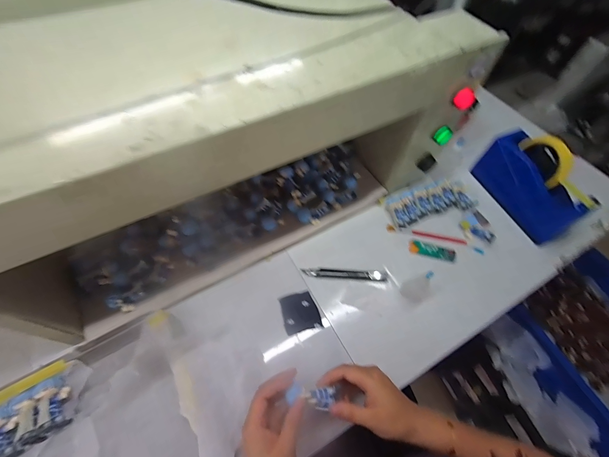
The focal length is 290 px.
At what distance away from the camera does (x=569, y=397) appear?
2.284 feet

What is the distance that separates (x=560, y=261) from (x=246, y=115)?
0.60m

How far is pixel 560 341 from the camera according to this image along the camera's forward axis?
2.706 feet

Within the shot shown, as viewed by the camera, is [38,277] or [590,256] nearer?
[38,277]

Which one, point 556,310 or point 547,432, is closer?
point 547,432

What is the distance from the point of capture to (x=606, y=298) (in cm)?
88.6

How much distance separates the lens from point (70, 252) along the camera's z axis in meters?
0.46

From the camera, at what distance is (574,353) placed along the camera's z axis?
0.80 metres

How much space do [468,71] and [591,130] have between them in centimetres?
62.2

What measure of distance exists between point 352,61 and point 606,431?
93.9cm

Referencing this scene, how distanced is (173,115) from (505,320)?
0.93 m

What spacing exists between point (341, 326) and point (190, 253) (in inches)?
10.65

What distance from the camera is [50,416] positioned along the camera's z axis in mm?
359

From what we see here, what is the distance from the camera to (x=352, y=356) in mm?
432

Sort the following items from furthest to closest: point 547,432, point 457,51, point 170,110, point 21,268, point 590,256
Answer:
1. point 590,256
2. point 547,432
3. point 21,268
4. point 457,51
5. point 170,110

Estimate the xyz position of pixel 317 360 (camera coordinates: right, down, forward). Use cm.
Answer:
(1.8, 19.3, 42.4)

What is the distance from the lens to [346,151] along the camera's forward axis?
0.59m

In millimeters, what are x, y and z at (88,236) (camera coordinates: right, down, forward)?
(-356, 13, 479)

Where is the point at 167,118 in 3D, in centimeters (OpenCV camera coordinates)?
(-12.7, -10.2, 26.9)

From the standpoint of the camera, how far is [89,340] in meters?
0.41

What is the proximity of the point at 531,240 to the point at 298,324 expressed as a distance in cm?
46.2

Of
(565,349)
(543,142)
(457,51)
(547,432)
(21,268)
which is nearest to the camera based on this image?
(457,51)

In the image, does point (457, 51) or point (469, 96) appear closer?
point (457, 51)
